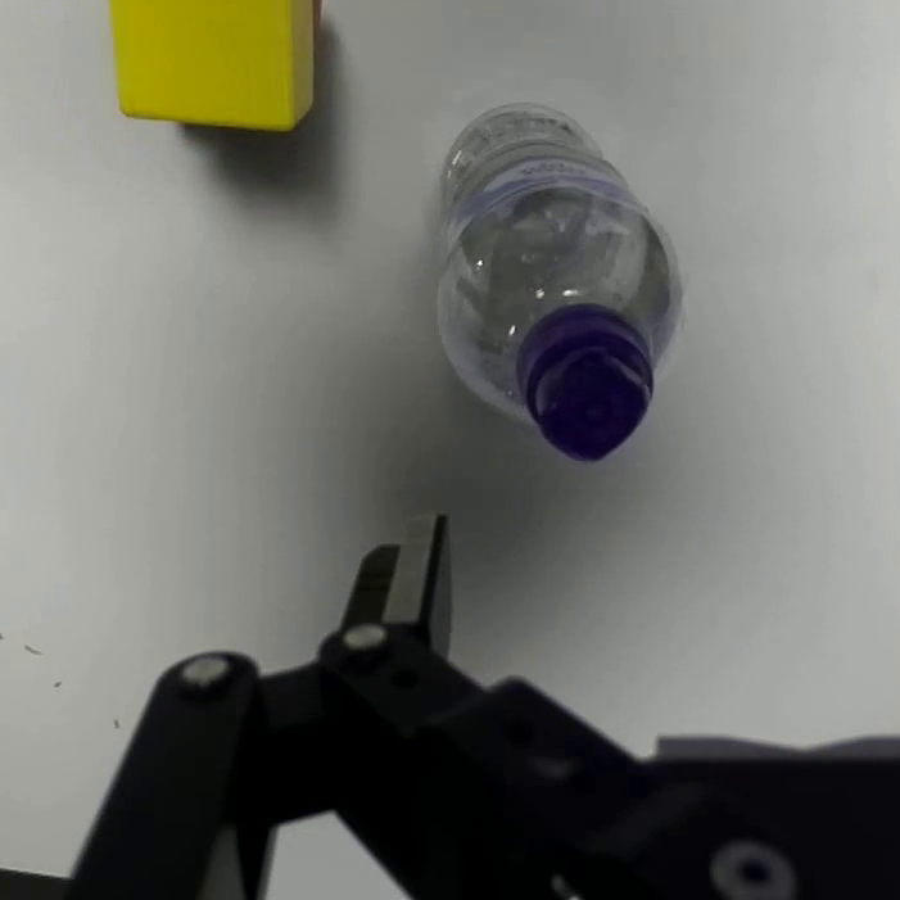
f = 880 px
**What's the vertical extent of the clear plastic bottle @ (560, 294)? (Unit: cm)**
24.8

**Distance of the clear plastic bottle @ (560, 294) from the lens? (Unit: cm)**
23.0

